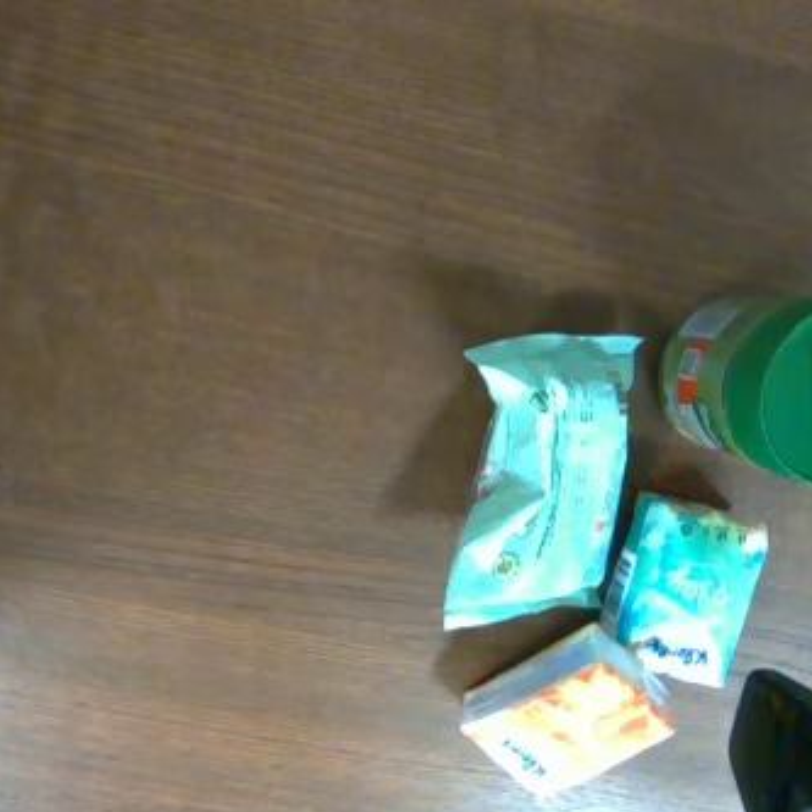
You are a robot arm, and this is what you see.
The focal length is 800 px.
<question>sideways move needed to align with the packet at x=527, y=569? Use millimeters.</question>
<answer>Right by 72 mm.</answer>
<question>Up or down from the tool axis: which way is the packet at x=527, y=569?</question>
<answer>Down.</answer>
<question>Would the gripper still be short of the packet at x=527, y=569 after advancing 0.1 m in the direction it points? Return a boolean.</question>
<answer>True</answer>
